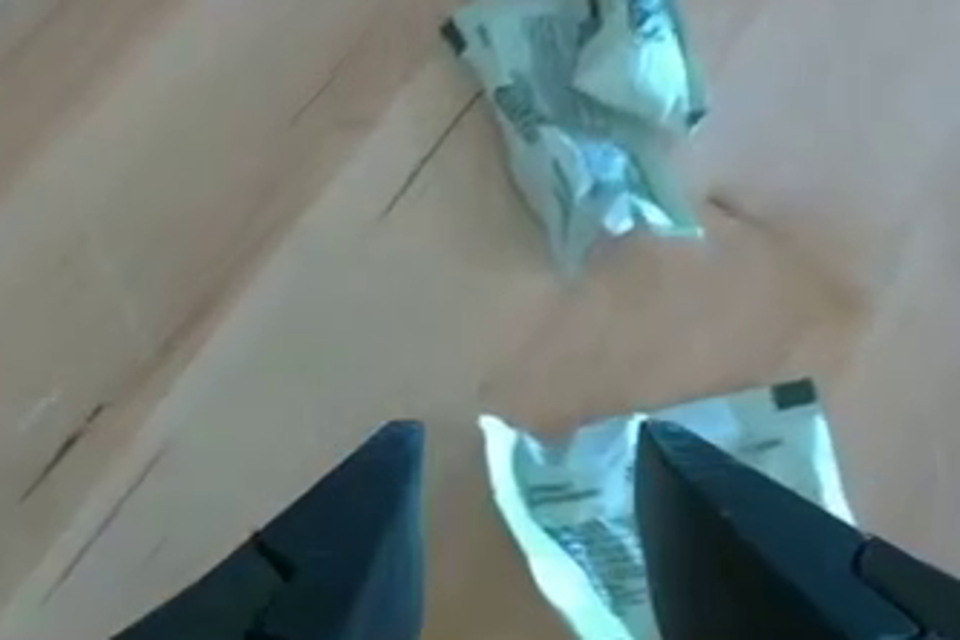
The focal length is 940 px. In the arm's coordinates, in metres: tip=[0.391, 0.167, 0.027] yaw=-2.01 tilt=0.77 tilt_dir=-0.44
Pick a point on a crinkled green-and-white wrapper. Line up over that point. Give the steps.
Crinkled green-and-white wrapper: at (560, 477)
Spot straight below the gripper: (536, 513)
Gap right in the picture ≈ 0.004 m
Gap up in the picture ≈ 0.008 m
Picture right, in the arm's axes = (cos(yaw), sin(yaw)) = (cos(-2.01), sin(-2.01)) = (-0.425, -0.905)
Picture up, in the arm's axes = (-sin(yaw), cos(yaw)) = (0.905, -0.425)
Move = gap right · picture right + gap up · picture up = 0.004 · (-0.425, -0.905) + 0.008 · (0.905, -0.425) = (0.006, -0.007) m
Goal = tip + move = (0.391, 0.167) + (0.006, -0.007) = (0.397, 0.160) m
Length of the move = √(0.006² + (-0.007)²) = 0.009 m
Lined up before moving (within 0.02 m)? 0.009 < 0.02, so yes
